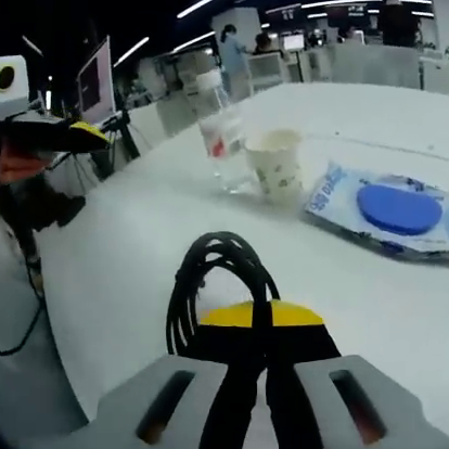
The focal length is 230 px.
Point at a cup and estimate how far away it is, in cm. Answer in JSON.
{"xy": [271, 151], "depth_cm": 24.9}
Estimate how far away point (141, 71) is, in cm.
393.5
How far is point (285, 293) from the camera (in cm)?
19.6
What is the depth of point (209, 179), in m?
0.402
